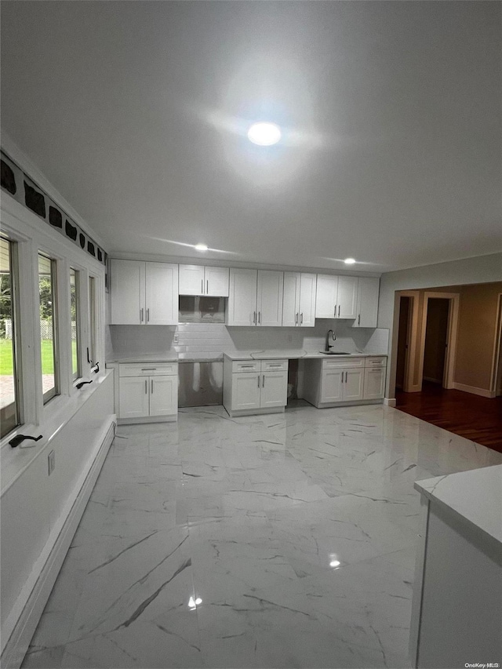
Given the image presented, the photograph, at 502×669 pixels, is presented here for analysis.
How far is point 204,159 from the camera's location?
1.59 meters

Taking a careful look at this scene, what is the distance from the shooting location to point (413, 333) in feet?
21.5

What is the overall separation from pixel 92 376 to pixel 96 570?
1.91m

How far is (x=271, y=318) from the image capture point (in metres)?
5.03

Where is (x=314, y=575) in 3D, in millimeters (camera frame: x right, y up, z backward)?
(381, -1454, -1840)

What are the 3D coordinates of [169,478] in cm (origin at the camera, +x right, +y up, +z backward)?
(-78, -136, -290)

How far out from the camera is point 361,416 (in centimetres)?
484

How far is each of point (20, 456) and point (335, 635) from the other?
1.80 m

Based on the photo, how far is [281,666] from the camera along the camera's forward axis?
1.37m

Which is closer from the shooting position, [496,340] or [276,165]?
[276,165]

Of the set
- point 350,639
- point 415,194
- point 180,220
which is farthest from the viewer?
point 180,220

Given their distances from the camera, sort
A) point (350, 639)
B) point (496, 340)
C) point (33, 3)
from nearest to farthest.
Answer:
point (33, 3) → point (350, 639) → point (496, 340)

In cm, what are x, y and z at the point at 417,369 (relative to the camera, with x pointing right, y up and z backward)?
(363, -75, -664)

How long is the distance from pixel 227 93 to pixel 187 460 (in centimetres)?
314

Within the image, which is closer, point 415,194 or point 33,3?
point 33,3

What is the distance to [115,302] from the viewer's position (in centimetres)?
425

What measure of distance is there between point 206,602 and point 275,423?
2.86 metres

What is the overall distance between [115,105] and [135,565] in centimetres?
243

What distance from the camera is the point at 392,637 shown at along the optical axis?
1502mm

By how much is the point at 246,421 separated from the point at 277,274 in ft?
7.81

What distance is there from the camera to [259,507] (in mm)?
2467

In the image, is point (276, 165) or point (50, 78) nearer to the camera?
point (50, 78)

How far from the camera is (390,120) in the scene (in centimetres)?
124
